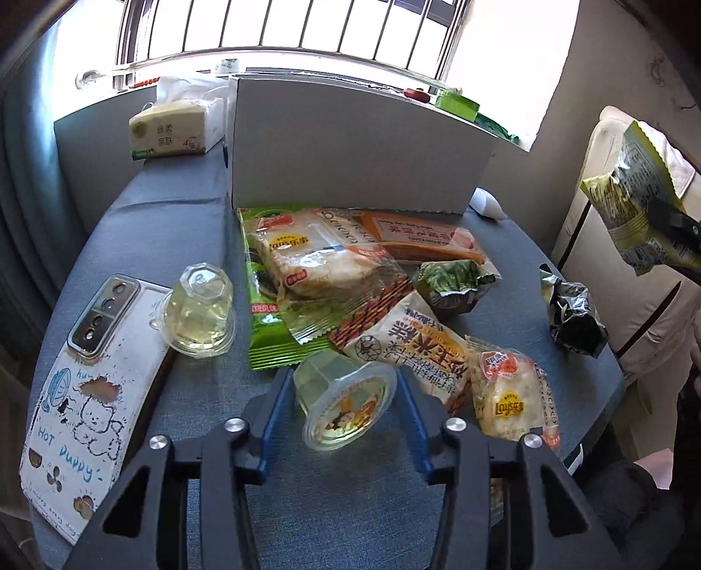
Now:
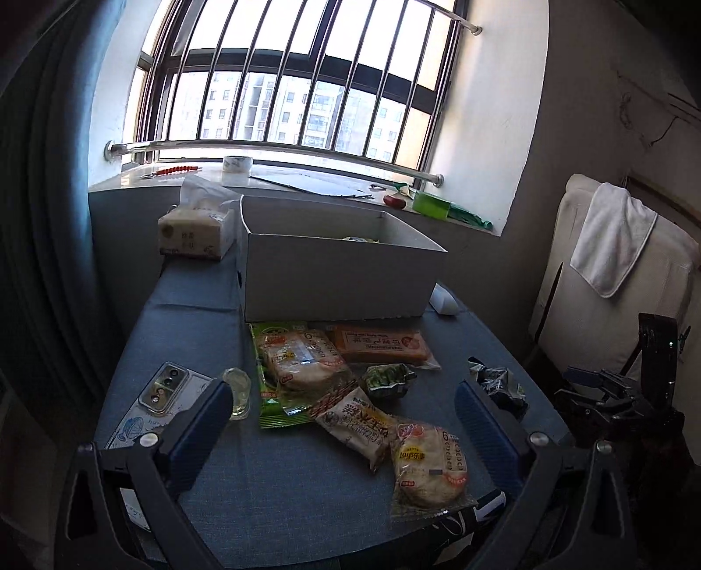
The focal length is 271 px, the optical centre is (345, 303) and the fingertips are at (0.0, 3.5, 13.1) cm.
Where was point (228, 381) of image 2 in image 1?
[190, 286]
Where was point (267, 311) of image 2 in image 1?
[264, 191]
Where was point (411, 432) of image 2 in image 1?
[503, 368]
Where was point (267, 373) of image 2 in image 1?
[262, 273]
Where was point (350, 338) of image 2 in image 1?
[385, 227]
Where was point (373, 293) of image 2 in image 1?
[410, 173]
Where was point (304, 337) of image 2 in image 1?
[322, 216]
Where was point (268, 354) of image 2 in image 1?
[264, 242]
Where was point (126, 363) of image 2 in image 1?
[69, 289]
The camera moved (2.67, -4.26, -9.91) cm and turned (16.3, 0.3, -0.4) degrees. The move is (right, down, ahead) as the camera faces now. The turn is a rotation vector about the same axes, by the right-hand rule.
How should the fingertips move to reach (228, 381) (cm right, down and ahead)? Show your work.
Match in image 1: (190, 286)
Lens distortion: large, but it has little effect on this depth
Corrected for the turn = (190, 286) rotated by (-16.3, -0.3, 0.4) degrees = (184, 363)
Parallax in x = 184 - 228 = -44 px
Pixels from centre = 184 - 345 = -161 px
Depth = (focal length * move right - pixels from centre * move ahead) / parallax = (271 * 2.67 - (-161) * (-9.91)) / (-44) = (723.57 - 1595.51) / (-44) = -871.94 / (-44) = 19.8 cm
Right of the camera ~ -9.5 cm
Down from the camera ~ 6.3 cm
From the fingertips = (right, down, depth) - fingertips = (-9.5, 6.3, 19.8) - (0.0, 3.5, 13.1) = (-9.5, 2.8, 6.7) cm
Between the fingers? no
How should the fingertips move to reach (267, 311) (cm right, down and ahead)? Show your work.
Match in image 1: (264, 191)
Lens distortion: too large to triangulate
Estimated depth ~ 33.0 cm
Right of the camera ~ -9.8 cm
Down from the camera ~ 0.9 cm
From the fingertips = (right, down, depth) - fingertips = (-9.8, 0.9, 33.0) - (0.0, 3.5, 13.1) = (-9.8, -2.6, 19.9) cm
Between the fingers? no
